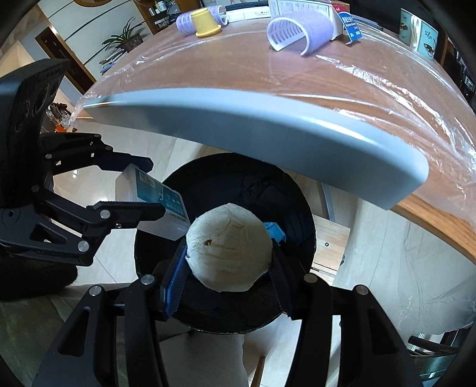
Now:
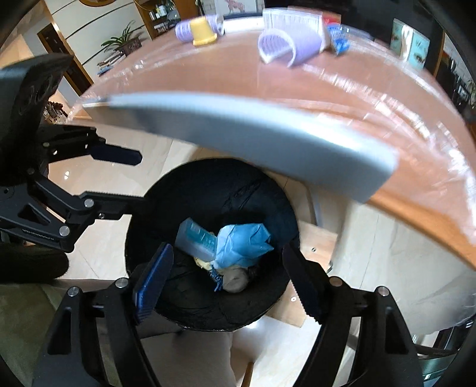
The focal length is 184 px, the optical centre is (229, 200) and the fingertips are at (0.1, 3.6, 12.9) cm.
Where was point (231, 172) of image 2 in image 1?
[242, 168]
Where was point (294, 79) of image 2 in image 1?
[309, 70]
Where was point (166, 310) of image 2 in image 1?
[181, 312]
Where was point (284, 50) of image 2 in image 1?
[296, 37]
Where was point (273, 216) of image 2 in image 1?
[287, 212]
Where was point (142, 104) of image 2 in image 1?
[146, 101]
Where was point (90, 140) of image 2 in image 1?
[96, 149]
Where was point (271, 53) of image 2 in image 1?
[282, 40]
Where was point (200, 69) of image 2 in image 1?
[205, 62]
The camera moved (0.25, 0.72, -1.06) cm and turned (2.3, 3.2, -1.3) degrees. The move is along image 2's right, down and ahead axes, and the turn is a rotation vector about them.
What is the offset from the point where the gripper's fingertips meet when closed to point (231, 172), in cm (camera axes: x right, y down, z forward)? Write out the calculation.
In image 1: (242, 168)
Lens distortion: small
Without the rotation = (242, 168) rotated by (-2.3, -3.2, 1.3) degrees = (232, 176)
Disparity in y = 176 − 172 = 4 px, too small to triangulate
Estimated depth ≈ 28.3 cm
Right of the camera = (x − centre x) × depth ÷ focal length = (231 − 229) × 28.3 ÷ 184 = 0.3 cm
Down from the camera = (y − centre y) × depth ÷ focal length = (172 − 200) × 28.3 ÷ 184 = -4.3 cm
Offset = (right, down, depth) − fingertips = (0.3, -4.3, 28.3) − (0.1, 3.6, 12.9) = (0.2, -7.9, 15.4) cm
Would the fingertips close on that exact spot? no
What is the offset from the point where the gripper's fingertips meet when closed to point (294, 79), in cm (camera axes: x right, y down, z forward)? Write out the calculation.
In image 1: (309, 70)
Lens distortion: too large to triangulate
Estimated depth ≈ 11.7 cm
Right of the camera ≈ 5.3 cm
Down from the camera ≈ -9.7 cm
Offset = (right, down, depth) − fingertips = (5.3, -9.7, 11.7) − (0.1, 3.6, 12.9) = (5.2, -13.3, -1.2) cm
Would the fingertips close on that exact spot? no
